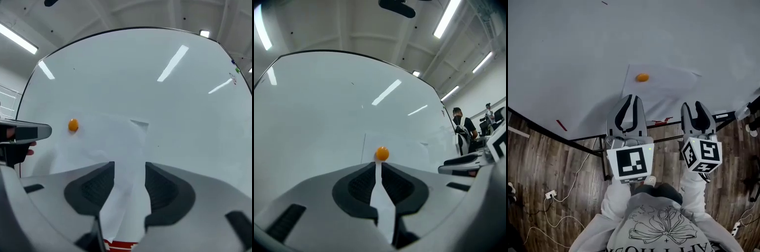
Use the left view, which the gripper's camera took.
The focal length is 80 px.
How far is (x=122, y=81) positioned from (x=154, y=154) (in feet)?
0.622

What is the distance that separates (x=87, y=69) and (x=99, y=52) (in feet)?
0.311

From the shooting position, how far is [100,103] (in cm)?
19.5

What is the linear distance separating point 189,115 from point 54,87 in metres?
0.432

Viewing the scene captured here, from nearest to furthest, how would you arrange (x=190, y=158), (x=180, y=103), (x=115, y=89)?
(x=190, y=158) < (x=180, y=103) < (x=115, y=89)

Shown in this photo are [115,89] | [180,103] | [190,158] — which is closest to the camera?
[190,158]

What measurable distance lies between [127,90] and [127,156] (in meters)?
0.150

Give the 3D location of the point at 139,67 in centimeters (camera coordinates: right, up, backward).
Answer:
(3.7, 16.4, -20.5)

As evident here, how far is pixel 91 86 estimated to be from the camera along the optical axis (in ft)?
0.695

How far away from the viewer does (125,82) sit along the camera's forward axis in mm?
199

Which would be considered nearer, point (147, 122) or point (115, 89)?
point (147, 122)

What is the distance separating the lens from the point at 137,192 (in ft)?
0.480

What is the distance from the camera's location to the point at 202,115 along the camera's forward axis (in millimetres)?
159

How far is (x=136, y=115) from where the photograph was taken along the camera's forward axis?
0.178 meters

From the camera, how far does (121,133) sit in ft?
0.572

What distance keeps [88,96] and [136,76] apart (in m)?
0.138

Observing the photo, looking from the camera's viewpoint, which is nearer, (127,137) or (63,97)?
(127,137)

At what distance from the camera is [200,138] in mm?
150

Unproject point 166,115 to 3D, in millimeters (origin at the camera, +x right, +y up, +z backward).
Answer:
(89, 23, -170)

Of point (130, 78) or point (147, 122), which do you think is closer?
point (147, 122)

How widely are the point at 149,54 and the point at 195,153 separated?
1.014 ft

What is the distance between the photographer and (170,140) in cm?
15.8

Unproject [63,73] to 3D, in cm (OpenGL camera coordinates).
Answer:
(-24.3, 19.8, -24.9)
